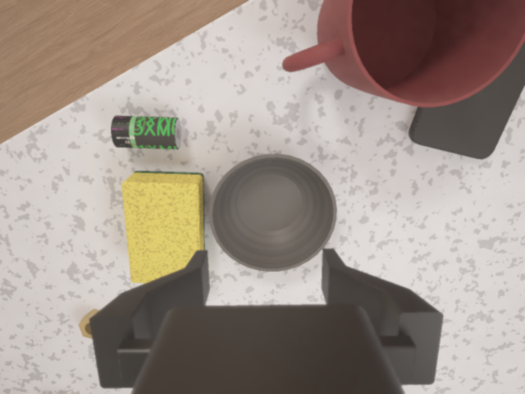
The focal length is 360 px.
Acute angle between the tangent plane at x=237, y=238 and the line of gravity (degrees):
36
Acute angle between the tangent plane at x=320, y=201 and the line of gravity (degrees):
36
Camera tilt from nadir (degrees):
20
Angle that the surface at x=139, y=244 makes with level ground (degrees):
0
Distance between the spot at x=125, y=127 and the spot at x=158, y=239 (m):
0.095
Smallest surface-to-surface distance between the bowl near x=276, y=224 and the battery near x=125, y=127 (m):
0.044
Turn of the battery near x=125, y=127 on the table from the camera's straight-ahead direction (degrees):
84
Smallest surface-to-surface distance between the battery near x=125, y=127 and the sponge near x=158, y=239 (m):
0.023
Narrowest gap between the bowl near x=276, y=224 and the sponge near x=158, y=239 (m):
0.008
